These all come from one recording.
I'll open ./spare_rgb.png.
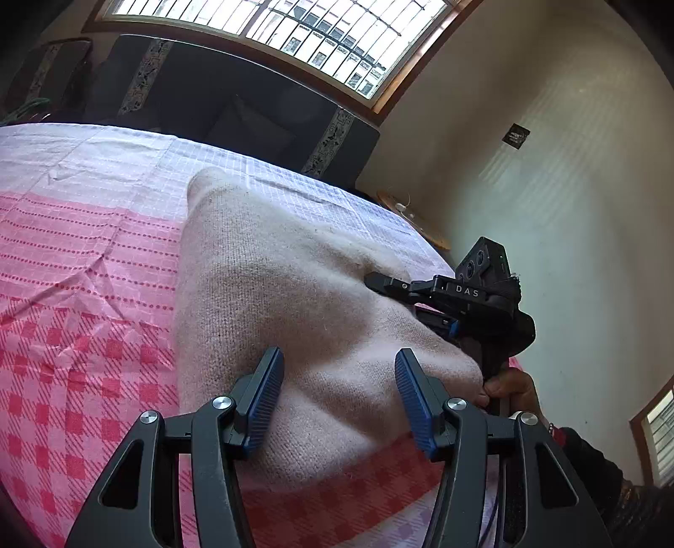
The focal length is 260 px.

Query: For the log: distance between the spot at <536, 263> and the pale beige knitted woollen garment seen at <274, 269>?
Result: 1598 millimetres
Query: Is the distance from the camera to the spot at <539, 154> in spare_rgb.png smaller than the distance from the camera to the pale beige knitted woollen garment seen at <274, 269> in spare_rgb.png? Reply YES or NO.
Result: NO
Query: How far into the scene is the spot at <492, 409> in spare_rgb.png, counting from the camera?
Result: 175 millimetres
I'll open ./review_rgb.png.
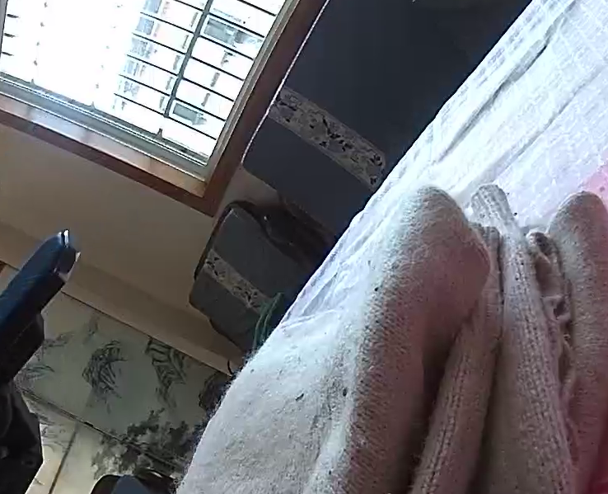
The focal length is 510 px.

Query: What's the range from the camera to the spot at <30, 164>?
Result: 1958 millimetres
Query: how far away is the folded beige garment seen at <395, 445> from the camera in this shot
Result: 99 millimetres
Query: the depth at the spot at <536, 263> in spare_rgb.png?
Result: 1190 millimetres
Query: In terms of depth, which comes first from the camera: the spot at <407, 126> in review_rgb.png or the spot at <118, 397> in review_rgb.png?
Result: the spot at <407, 126> in review_rgb.png
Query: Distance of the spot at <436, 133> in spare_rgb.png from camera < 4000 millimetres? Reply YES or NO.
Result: YES
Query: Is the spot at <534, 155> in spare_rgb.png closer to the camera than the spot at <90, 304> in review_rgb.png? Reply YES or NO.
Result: YES
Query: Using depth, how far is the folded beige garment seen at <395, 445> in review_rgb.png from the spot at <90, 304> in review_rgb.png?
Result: 2332 millimetres
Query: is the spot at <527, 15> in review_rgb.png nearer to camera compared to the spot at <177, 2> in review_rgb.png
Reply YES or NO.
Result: YES
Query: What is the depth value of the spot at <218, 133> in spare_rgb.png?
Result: 870 millimetres
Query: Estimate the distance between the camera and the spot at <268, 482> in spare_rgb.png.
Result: 85 millimetres
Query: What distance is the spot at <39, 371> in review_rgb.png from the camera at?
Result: 1989 millimetres
